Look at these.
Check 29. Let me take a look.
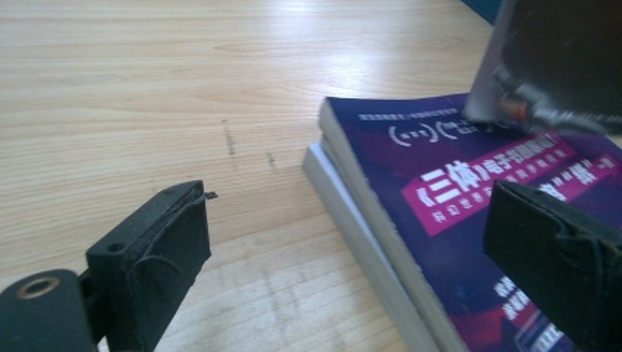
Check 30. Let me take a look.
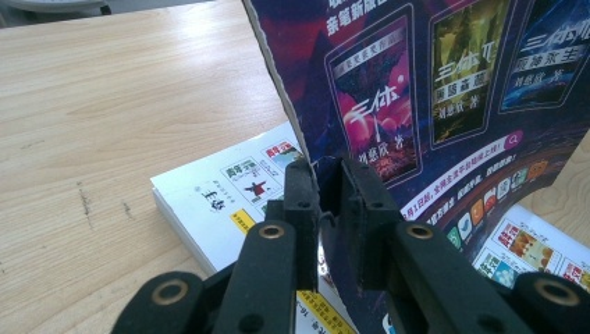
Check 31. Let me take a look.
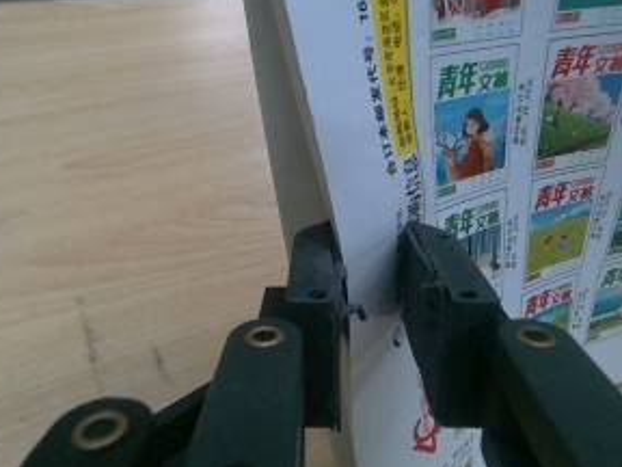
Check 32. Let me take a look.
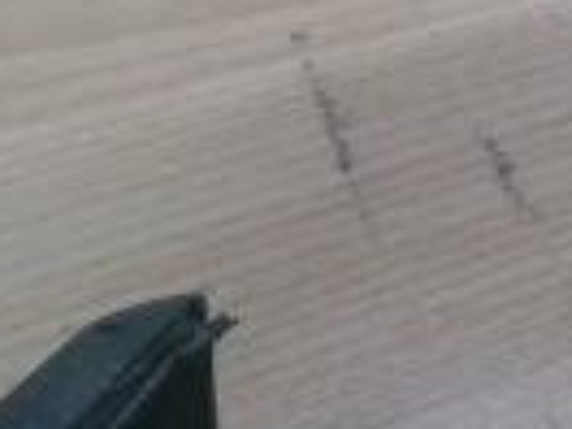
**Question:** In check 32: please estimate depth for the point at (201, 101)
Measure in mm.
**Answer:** about 153 millimetres

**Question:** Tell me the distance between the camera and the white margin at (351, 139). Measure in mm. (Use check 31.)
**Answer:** about 87 millimetres

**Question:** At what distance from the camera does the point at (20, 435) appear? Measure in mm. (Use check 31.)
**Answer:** about 151 millimetres

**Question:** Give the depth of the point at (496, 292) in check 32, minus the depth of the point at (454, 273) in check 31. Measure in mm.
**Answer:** 43 millimetres

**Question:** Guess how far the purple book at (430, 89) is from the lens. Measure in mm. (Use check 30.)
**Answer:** about 122 millimetres

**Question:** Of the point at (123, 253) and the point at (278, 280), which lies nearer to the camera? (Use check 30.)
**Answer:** the point at (278, 280)

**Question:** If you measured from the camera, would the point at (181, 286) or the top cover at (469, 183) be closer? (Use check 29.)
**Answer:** the point at (181, 286)

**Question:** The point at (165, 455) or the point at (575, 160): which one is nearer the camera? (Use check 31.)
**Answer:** the point at (165, 455)

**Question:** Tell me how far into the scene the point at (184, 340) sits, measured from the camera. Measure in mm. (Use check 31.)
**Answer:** about 181 millimetres

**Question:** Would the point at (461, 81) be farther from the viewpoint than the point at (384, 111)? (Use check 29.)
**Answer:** yep

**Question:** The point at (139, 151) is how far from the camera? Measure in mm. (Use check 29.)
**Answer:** about 173 millimetres

